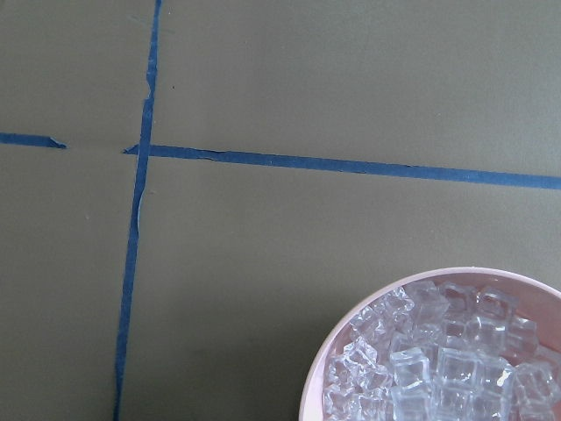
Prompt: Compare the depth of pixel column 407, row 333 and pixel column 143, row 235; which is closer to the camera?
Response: pixel column 407, row 333

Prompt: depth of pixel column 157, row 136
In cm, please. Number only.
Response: 36

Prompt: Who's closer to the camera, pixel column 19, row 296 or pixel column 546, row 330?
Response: pixel column 546, row 330

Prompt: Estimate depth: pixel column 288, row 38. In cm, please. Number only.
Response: 35

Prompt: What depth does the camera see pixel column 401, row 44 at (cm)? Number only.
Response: 34

